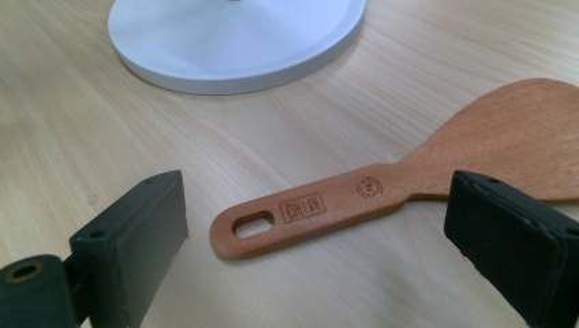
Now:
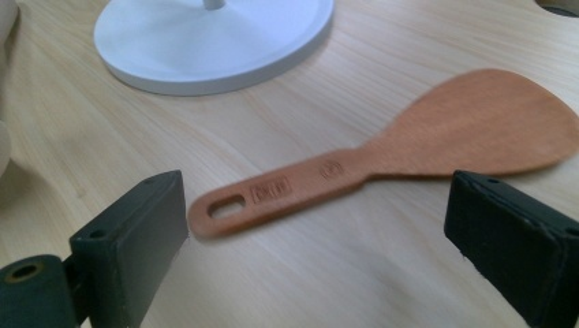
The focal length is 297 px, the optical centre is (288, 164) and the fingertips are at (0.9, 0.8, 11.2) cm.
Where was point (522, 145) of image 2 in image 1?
out of view
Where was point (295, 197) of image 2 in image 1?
[329, 217]
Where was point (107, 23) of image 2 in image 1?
[122, 12]
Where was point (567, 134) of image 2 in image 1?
out of view
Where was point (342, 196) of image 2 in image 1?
[380, 216]
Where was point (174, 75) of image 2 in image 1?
[192, 72]
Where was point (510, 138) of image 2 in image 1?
[568, 159]
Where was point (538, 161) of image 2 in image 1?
out of view
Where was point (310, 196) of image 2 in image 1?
[346, 216]
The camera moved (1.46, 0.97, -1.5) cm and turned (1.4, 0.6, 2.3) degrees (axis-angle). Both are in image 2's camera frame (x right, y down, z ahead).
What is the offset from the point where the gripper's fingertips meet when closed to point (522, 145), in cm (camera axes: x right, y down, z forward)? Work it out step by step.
Same point in image 1: out of view, so can't triangulate
Estimated depth ≈ 15.7 cm
Right of the camera = (x - centre x) × depth / focal length = (522 - 288) × 15.7 / 297 = 12.4 cm
Down from the camera = (y - centre y) × depth / focal length = (145 - 164) × 15.7 / 297 = -1.0 cm
Offset = (right, down, depth) - fingertips = (12.4, -1.0, 15.7) - (0.9, 0.8, 11.2) = (11.5, -1.8, 4.5) cm
Would the fingertips close on that exact spot? no
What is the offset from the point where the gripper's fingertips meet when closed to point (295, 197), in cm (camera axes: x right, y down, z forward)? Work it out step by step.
Same point in image 1: (329, 217)
Lens distortion: small
Without the rotation = (329, 217) rotated by (-1.4, -0.6, -2.3) degrees = (328, 223)
Parallax in x = 328 - 295 = 33 px
Pixels from centre = 328 - 288 = 40 px
Depth = (focal length × move right - pixels from centre × move ahead) / parallax = (297 × 1.46 - 40 × (-1.5)) / 33 = (433.62 - (-60)) / 33 = 493.62 / 33 = 15.0 cm
Right of the camera = (x - centre x) × depth / focal length = (295 - 288) × 15.0 / 297 = 0.4 cm
Down from the camera = (y - centre y) × depth / focal length = (197 - 164) × 15.0 / 297 = 1.7 cm
Offset = (right, down, depth) - fingertips = (0.4, 1.7, 15.0) - (0.9, 0.8, 11.2) = (-0.5, 0.9, 3.8) cm
Would the fingertips close on that exact spot? no
